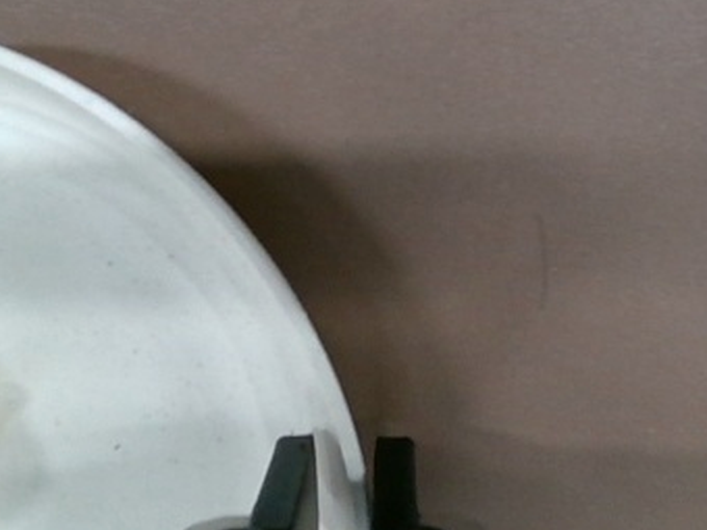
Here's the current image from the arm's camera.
<question>The surface at 537,117 is how far from the surface at 342,111 in inches? Answer in a sentence.</question>
<answer>As the crow flies, the surface at 342,111 to the surface at 537,117 is 1.5 inches.</answer>
<question>How far is the surface at 631,325 from me, looking through this camera in inches? Answer in a sentence.</question>
<answer>The distance from the camera to the surface at 631,325 comes out to 6.2 inches.</answer>
<question>Looking at this photo, what's the depth of the surface at 697,175 in inches? Tell me briefly.</question>
<answer>The surface at 697,175 sits 5.8 inches from the camera.</answer>
<question>How far is the surface at 649,379 located from the surface at 631,325 in inches? Answer in a sentence.</question>
<answer>The straight-line distance between the surface at 649,379 and the surface at 631,325 is 0.5 inches.</answer>
